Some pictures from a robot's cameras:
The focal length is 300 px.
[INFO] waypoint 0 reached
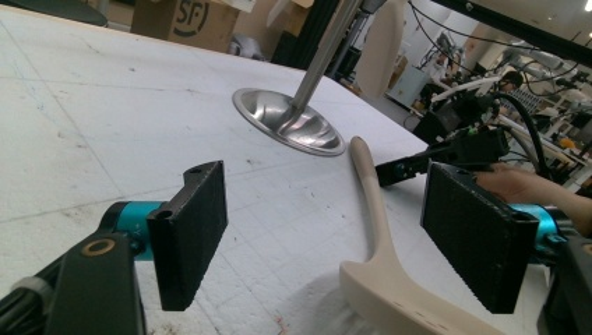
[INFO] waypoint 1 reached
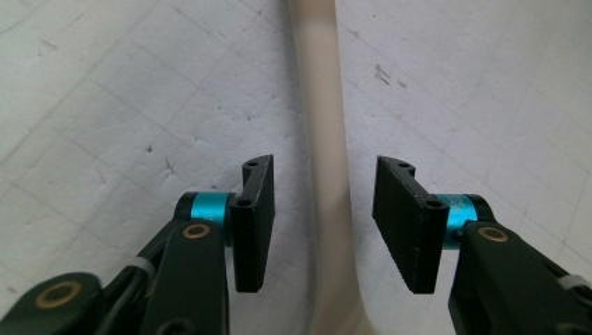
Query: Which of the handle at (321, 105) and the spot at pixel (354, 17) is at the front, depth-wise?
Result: The handle at (321, 105).
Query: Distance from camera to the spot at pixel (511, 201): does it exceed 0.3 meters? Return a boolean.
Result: False
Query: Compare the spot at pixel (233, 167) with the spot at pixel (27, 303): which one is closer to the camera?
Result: The spot at pixel (27, 303).
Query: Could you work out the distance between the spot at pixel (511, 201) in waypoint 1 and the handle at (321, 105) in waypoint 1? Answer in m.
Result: 0.101 meters.
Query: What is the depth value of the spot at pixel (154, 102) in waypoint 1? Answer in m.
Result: 0.106 meters.
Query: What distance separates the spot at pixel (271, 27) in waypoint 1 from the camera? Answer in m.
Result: 0.121 meters.
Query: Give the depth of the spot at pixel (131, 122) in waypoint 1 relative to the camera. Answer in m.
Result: 0.103 meters.
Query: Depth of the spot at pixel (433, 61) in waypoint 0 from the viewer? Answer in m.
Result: 3.812 meters.
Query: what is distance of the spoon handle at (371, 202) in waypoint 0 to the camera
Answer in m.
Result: 0.274 meters.
